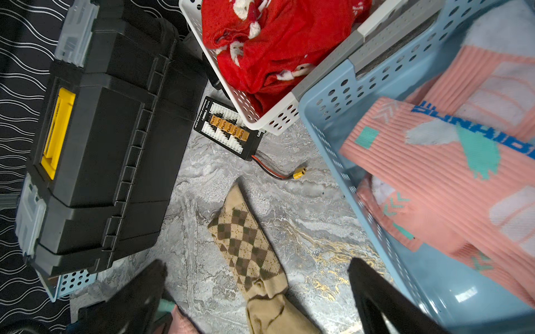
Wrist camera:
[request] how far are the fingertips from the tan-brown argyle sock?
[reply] 0.224 metres.
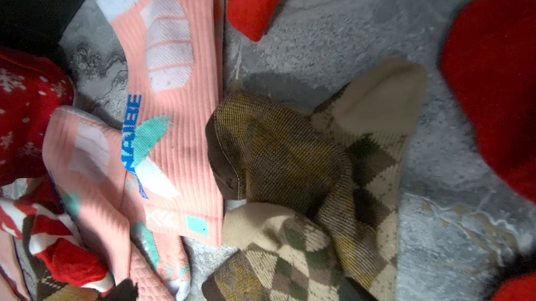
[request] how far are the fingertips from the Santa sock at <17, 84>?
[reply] 0.249 metres.
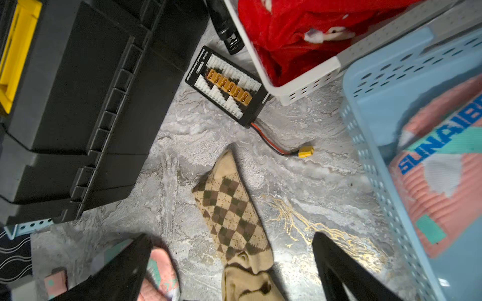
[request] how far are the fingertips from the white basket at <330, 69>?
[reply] 0.155 metres.
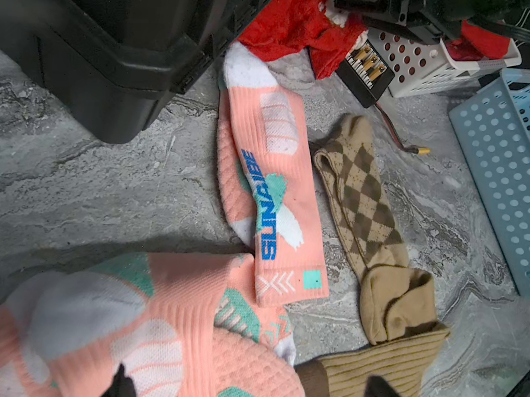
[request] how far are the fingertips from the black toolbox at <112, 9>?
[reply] 0.150 metres.
